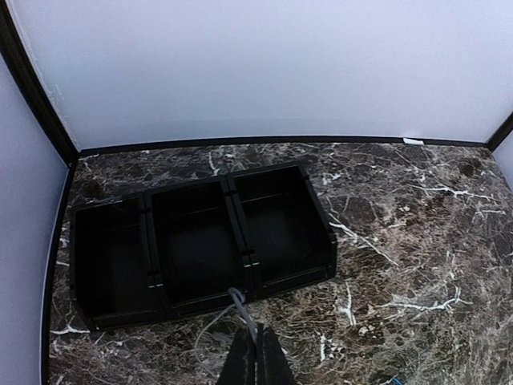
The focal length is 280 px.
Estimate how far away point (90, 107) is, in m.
0.446
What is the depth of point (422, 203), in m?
0.492
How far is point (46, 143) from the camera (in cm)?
44.5
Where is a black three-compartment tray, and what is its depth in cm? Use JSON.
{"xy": [159, 254], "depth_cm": 33.0}
